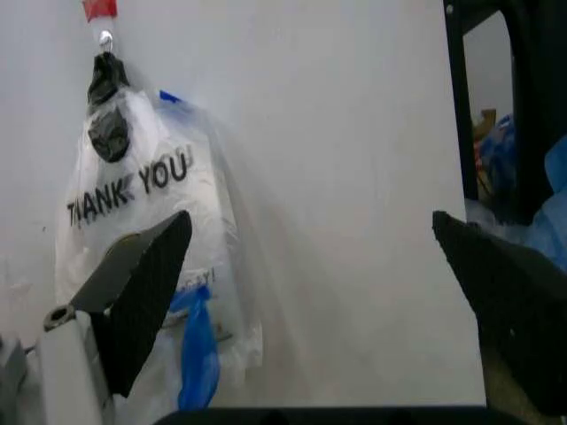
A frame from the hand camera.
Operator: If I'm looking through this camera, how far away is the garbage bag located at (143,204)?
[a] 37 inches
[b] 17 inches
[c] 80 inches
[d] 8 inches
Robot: b
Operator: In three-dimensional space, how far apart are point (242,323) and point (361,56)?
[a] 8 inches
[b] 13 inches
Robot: b
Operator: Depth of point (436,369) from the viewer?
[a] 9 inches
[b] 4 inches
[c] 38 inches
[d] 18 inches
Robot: d
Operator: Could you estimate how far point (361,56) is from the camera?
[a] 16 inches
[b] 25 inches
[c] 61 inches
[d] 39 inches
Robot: a
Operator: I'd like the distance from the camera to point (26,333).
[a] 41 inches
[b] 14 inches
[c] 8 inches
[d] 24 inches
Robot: d
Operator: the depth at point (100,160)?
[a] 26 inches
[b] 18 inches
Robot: b
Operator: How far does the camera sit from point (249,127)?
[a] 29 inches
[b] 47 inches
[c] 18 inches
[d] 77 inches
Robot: c
